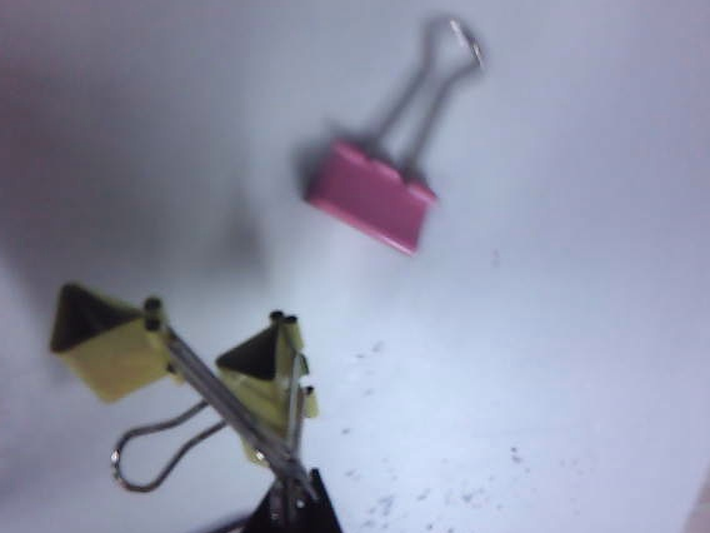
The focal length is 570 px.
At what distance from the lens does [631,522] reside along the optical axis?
0.178m

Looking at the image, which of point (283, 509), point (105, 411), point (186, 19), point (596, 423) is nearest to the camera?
point (283, 509)

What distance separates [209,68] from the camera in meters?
0.117

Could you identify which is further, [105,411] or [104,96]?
[105,411]

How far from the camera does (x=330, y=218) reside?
0.130 metres

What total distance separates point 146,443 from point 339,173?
0.269 feet

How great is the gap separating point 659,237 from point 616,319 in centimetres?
2.4

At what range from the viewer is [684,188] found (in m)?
0.144

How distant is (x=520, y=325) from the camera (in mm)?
149

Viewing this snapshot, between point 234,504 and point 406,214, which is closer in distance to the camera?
point 406,214

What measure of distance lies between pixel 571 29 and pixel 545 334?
0.246 feet

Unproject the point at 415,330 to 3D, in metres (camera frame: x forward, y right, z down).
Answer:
(0.144, 0.015, 0.016)

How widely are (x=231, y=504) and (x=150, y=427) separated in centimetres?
3.1

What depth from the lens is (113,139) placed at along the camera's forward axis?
0.118m

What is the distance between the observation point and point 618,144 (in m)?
0.137

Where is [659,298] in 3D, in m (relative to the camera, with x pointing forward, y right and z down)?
(0.153, 0.082, 0.009)

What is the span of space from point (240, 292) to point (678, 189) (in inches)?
4.40

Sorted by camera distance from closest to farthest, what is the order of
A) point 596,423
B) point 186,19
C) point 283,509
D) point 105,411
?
point 283,509 → point 186,19 → point 105,411 → point 596,423

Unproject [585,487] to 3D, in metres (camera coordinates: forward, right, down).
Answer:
(0.170, 0.068, 0.065)

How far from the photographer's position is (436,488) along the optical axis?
161 mm

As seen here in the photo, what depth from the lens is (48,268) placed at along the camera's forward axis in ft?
0.406

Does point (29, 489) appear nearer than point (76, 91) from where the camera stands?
No

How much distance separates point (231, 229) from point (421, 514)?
0.098m
